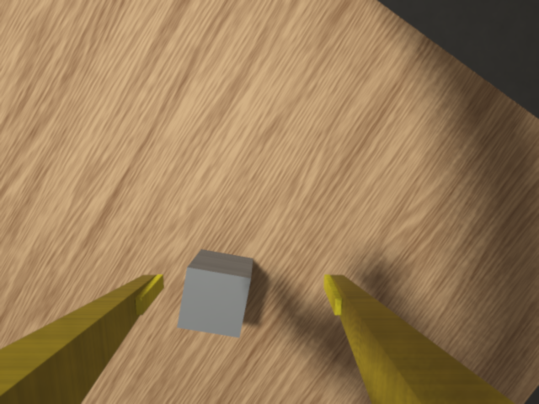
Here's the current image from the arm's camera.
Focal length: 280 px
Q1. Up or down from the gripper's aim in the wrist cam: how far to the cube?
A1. Nudge it 61 mm down.

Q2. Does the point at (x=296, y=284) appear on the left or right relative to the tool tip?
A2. My answer: right.

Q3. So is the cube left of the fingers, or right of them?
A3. Left, as far as I can tell.

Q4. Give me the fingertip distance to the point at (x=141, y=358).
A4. It measures 249 mm.

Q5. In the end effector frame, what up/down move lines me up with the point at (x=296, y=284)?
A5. A correction of 79 mm down.

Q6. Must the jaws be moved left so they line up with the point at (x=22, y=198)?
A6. yes

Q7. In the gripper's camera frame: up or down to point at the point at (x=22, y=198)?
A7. Up, in the camera frame.

